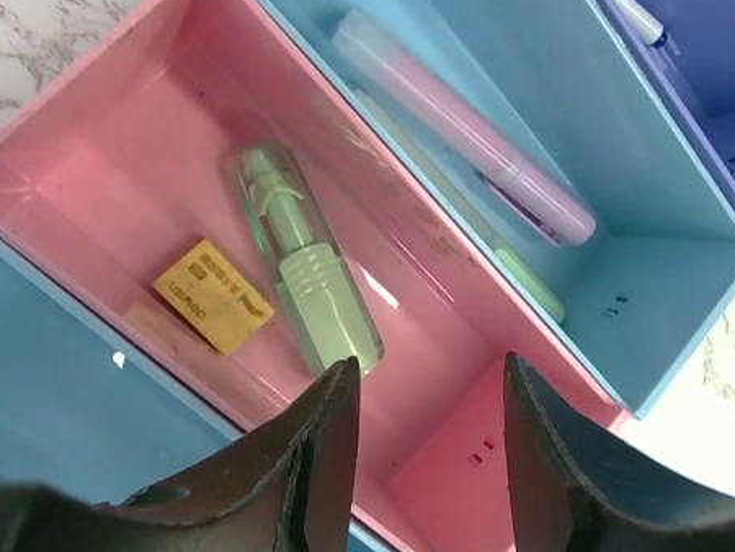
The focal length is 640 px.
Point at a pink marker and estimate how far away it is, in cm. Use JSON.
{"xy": [365, 44], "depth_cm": 20.3}
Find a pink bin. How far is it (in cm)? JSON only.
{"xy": [106, 177], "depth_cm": 19.6}
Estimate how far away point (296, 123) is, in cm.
19.3
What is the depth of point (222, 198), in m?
0.210
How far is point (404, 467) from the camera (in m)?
0.246
